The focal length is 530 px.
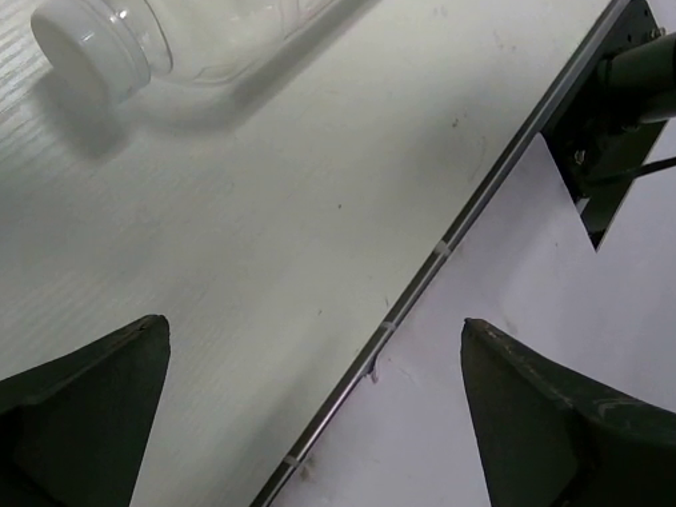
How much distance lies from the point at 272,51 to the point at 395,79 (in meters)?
0.08

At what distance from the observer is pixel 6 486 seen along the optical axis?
2.98 inches

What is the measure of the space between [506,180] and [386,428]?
0.19 m

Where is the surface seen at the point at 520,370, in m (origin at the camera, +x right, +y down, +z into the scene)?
(0.036, 0.023, 0.102)

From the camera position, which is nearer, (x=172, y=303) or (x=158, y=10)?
(x=158, y=10)

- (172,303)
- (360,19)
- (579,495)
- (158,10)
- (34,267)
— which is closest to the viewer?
(579,495)

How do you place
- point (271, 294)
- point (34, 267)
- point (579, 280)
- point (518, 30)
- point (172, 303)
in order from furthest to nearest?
1. point (579, 280)
2. point (518, 30)
3. point (271, 294)
4. point (172, 303)
5. point (34, 267)

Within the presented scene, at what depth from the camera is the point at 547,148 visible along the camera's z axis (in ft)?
1.30

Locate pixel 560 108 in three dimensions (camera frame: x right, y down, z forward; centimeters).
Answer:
(17.1, -11.1, 40.6)

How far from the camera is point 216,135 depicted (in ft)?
0.85

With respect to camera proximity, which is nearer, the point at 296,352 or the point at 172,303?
the point at 172,303

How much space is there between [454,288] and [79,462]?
27.4cm

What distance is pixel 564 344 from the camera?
0.41 meters

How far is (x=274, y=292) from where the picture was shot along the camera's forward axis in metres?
0.27

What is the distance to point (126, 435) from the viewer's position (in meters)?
0.12

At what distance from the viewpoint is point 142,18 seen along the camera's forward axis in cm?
18.3

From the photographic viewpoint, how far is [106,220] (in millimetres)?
230

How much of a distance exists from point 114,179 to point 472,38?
0.26m

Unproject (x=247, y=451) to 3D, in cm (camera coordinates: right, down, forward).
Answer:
(-4.6, 10.0, 26.1)

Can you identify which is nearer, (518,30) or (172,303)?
(172,303)

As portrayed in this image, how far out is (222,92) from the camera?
0.855 feet

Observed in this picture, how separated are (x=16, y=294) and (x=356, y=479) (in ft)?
0.66

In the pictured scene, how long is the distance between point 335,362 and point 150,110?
0.16 m
